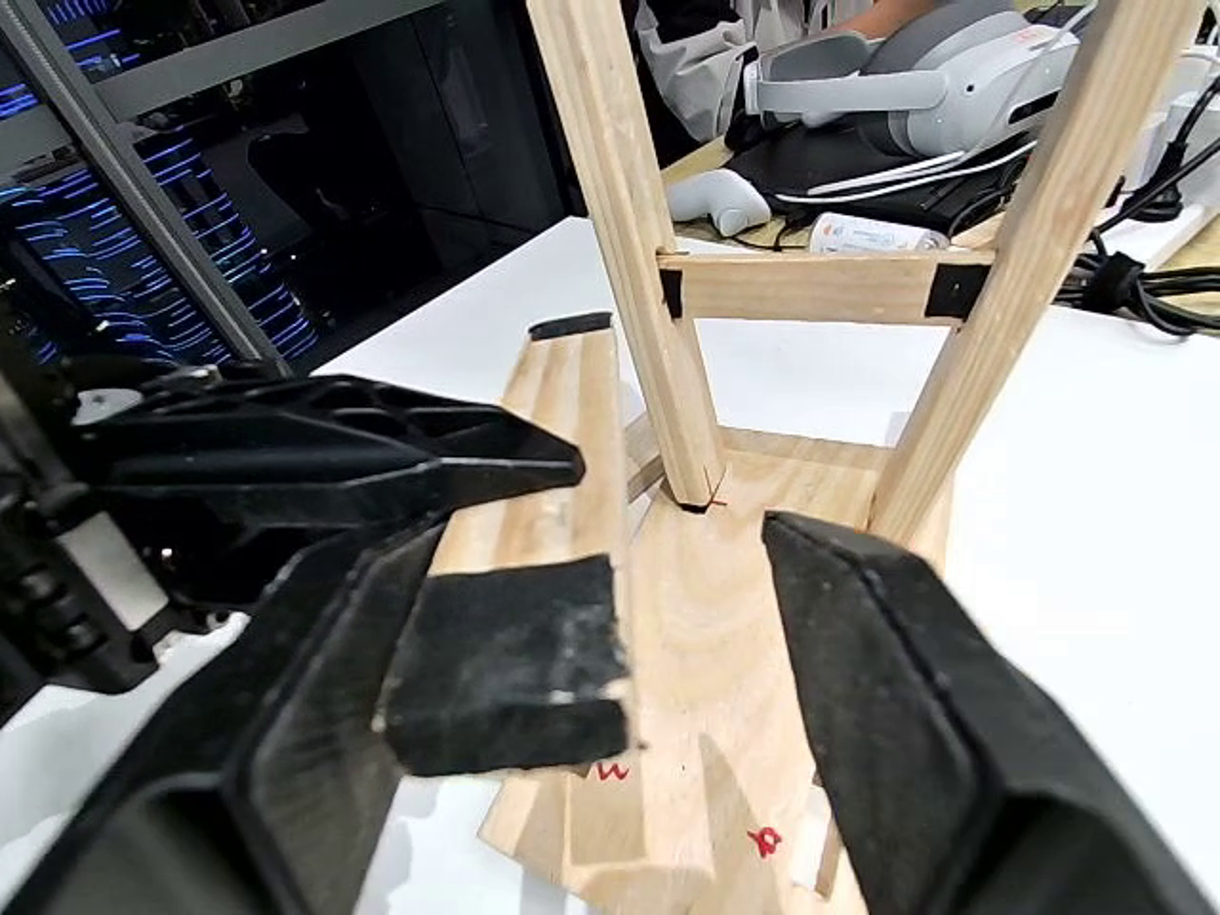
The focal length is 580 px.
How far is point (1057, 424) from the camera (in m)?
0.32
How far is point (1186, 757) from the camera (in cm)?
20.1
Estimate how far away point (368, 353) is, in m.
0.54
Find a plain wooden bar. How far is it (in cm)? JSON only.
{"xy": [582, 37], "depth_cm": 20.1}
